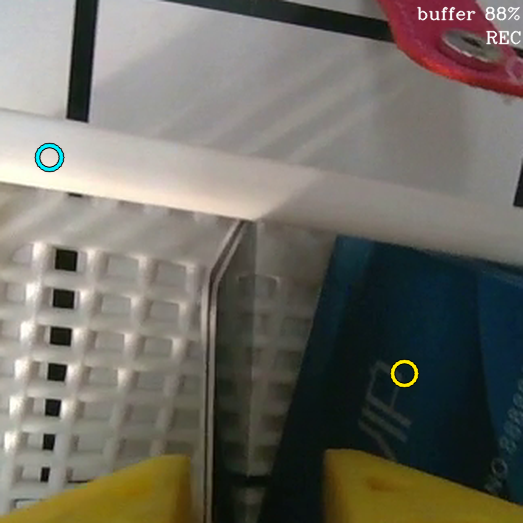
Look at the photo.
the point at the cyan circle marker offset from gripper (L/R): left by 25 millimeters
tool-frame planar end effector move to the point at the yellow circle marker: right by 25 millimeters, up by 6 millimeters
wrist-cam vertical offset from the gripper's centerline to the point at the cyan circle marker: up by 49 millimeters
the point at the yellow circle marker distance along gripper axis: 18 millimeters
